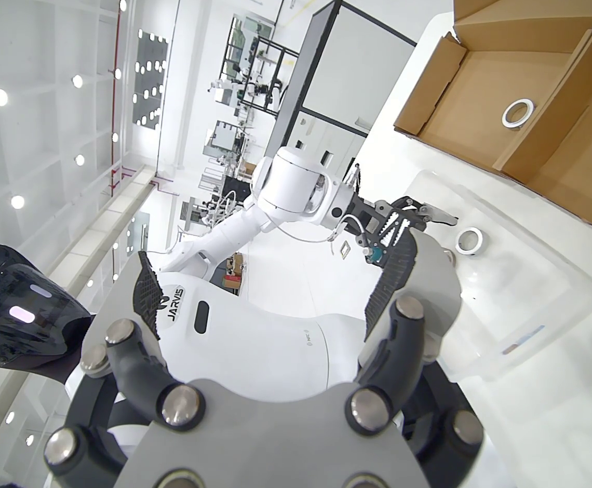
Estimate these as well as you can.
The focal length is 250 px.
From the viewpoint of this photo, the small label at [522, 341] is 345 mm away.
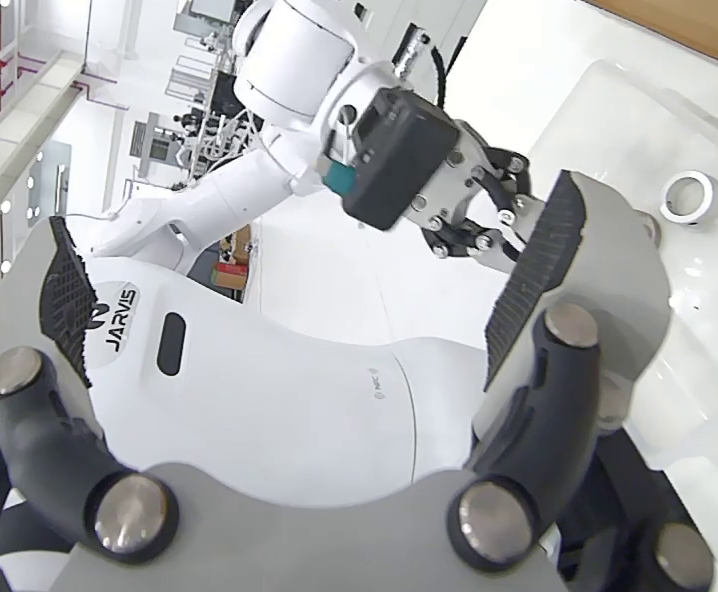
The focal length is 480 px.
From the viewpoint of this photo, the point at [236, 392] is 464 mm away.
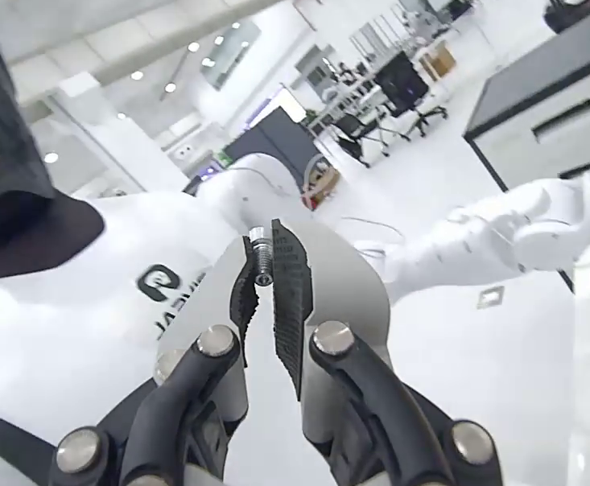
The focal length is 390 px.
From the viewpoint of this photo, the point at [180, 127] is 5994 mm away.
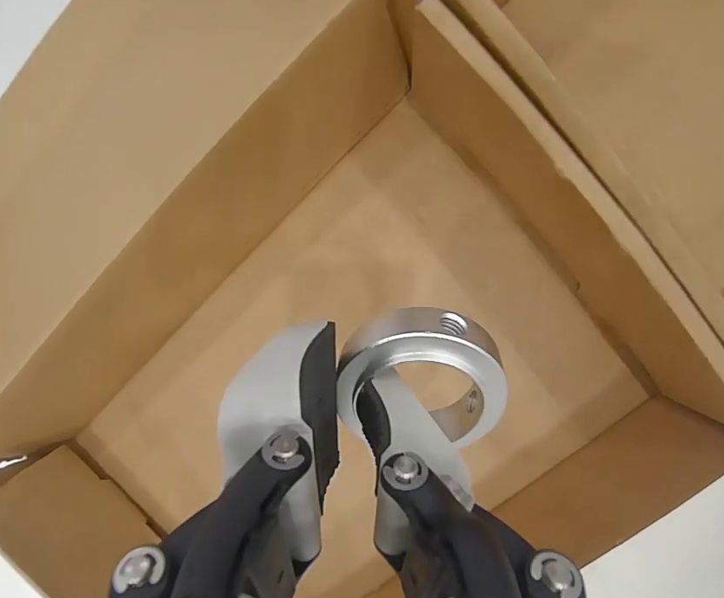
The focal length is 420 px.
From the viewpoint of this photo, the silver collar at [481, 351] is 106 mm away.
